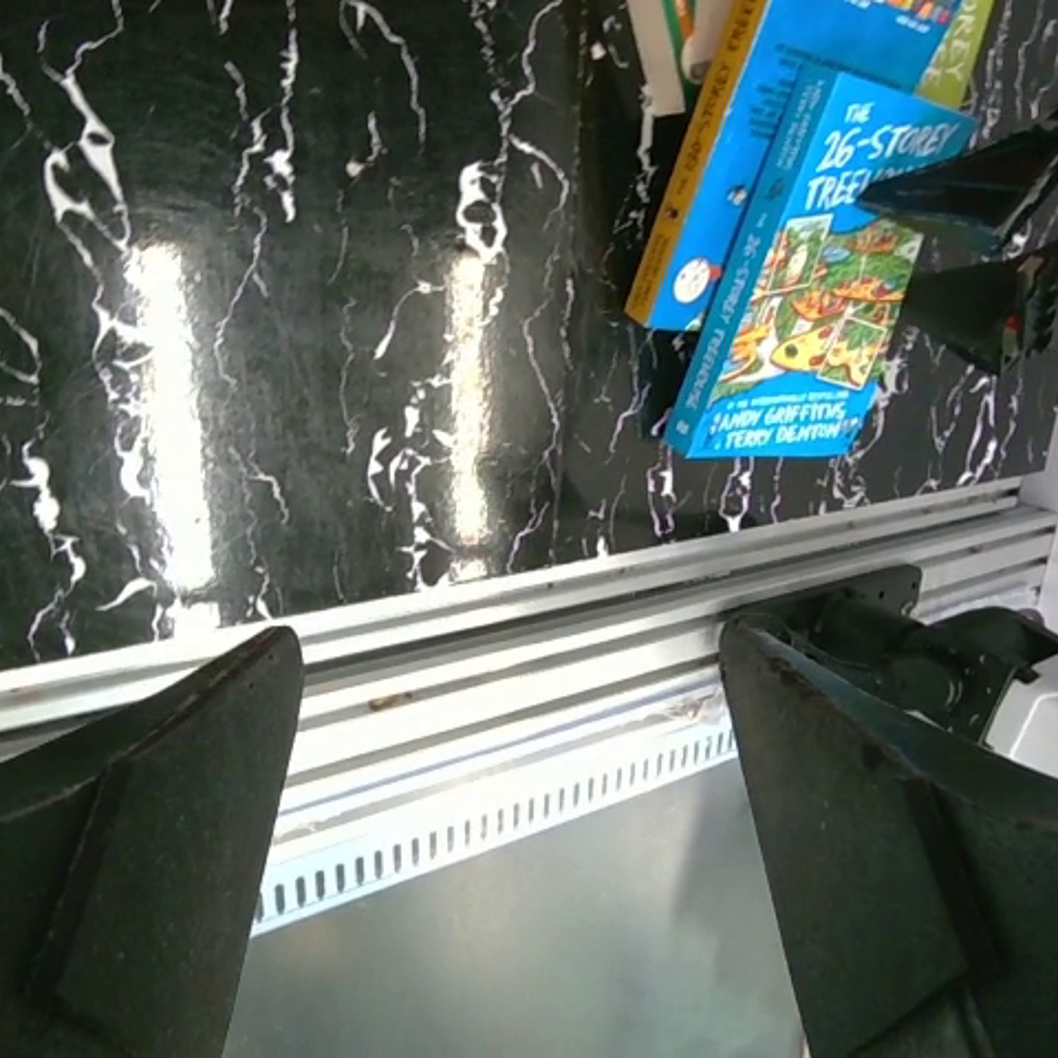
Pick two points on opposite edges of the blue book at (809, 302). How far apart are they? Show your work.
Real size ≈ 19.5 cm
Edge pixels: (754, 454), (889, 89)
Apparent size = √((889 - 754)² + (454 - 89)²) = 389 px
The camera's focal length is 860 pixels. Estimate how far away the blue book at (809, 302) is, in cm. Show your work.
Depth = focal length × real size / apparent size = 860 × 19.5 / 389 = 43.1 cm
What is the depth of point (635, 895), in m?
0.60
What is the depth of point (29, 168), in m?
0.30
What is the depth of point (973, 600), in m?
0.74
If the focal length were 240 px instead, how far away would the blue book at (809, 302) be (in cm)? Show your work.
Depth = focal length × real size / apparent size = 240 × 19.5 / 389 = 12.0 cm
